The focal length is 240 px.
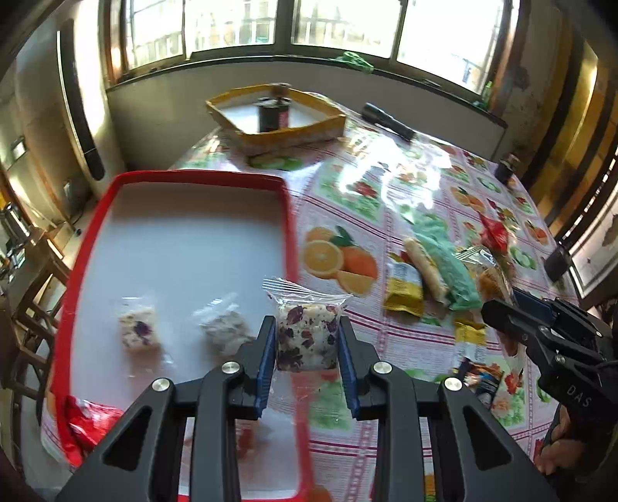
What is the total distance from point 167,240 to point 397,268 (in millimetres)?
239

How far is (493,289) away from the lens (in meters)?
0.124

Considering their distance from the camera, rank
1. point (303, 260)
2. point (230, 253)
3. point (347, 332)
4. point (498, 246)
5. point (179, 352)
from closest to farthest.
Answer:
point (347, 332) < point (179, 352) < point (230, 253) < point (303, 260) < point (498, 246)

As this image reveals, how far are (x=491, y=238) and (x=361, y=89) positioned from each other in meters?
1.102

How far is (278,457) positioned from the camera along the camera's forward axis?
0.429 feet

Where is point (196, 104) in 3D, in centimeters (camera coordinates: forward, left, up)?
(112.9, 68.9, 98.0)

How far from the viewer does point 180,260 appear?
0.192m

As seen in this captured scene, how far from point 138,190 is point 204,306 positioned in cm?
15.6

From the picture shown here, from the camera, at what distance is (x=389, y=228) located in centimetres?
30.2

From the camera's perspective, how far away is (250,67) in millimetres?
943

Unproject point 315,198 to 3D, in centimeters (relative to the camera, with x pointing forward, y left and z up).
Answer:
(28.2, -1.1, 7.6)

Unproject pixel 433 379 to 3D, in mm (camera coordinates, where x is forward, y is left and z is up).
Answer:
(191, -125, -117)

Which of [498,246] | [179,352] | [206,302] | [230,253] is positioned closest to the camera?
[179,352]

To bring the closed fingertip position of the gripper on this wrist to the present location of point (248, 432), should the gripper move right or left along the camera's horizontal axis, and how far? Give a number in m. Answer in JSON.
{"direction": "left", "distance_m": 0.037}

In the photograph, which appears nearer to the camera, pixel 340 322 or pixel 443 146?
pixel 340 322

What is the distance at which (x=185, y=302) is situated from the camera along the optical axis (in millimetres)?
176

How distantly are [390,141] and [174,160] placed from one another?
1.639 m

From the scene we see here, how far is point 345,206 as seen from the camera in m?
0.294

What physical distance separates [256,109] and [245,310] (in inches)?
18.68

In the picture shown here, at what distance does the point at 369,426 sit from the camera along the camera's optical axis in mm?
164

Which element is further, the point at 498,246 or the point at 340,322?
the point at 498,246

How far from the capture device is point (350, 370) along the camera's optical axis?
0.079 m

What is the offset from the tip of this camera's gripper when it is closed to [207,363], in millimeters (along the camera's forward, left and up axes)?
(26, 74, -42)

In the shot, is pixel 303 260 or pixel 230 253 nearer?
pixel 230 253

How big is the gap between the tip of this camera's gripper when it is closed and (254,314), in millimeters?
69

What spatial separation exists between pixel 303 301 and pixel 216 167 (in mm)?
265

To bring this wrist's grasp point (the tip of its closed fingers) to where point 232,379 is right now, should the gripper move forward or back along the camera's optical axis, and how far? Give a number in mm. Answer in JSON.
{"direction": "back", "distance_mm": 59}
